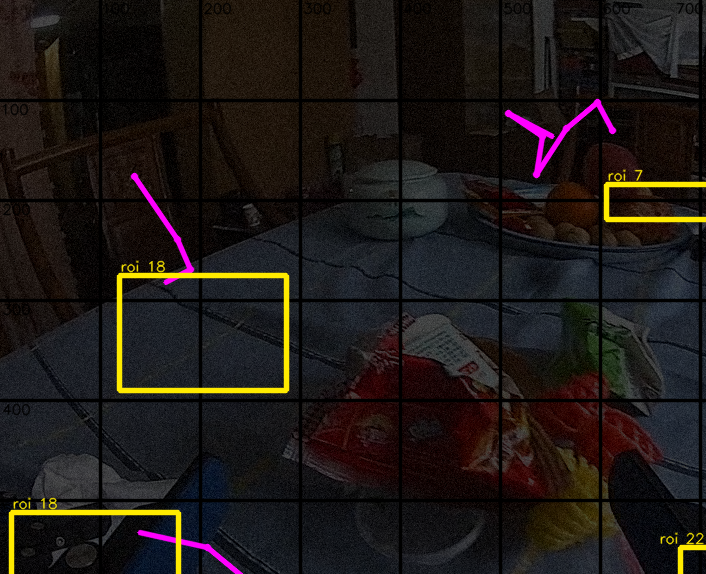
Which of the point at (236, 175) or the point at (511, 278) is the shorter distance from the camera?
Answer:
The point at (511, 278)
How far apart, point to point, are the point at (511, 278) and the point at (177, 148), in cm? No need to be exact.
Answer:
214 cm
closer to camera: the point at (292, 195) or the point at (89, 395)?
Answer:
The point at (89, 395)
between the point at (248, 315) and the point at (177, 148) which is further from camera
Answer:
The point at (177, 148)
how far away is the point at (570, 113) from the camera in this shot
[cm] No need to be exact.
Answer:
117 cm
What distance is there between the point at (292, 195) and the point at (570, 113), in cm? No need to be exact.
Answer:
156 cm
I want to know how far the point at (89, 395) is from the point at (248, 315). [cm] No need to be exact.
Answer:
17 cm
